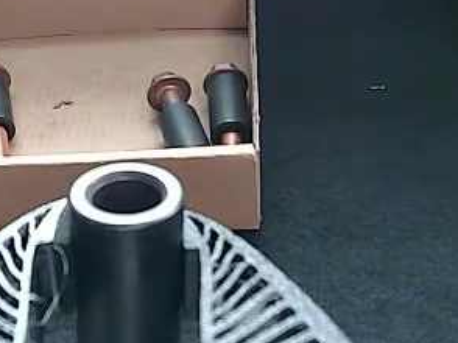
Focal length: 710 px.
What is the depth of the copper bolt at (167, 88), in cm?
33.8
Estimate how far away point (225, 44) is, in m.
0.375
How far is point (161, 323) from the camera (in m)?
0.122
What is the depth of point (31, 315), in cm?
10.4
